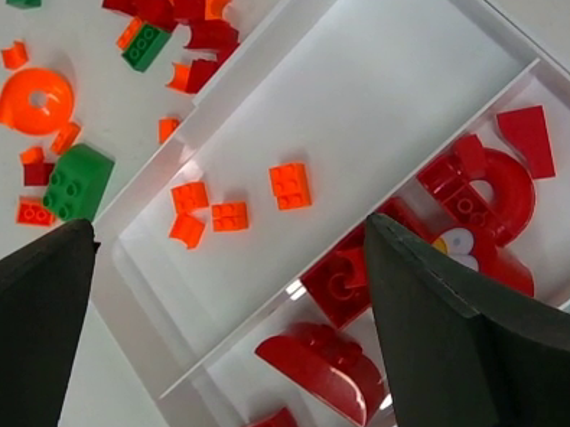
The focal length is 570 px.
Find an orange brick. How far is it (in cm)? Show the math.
Pixel: (289, 179)
Endpoints: (286, 165), (294, 208)
Apparent size = sqrt((294 - 286)^2 + (208 - 165)^2) = 44 px
Physical size: about 2.3 cm
Depth = focal length * physical size / apparent size = 570 * 2.3 / 44 = 29.8 cm
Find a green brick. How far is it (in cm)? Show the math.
Pixel: (82, 169)
Endpoints: (52, 174), (103, 193)
Apparent size = sqrt((103 - 52)^2 + (193 - 174)^2) = 54 px
Physical size: about 3.5 cm
Depth = focal length * physical size / apparent size = 570 * 3.5 / 54 = 36.9 cm
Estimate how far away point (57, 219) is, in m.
0.399
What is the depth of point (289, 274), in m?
0.317
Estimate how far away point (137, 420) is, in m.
0.365
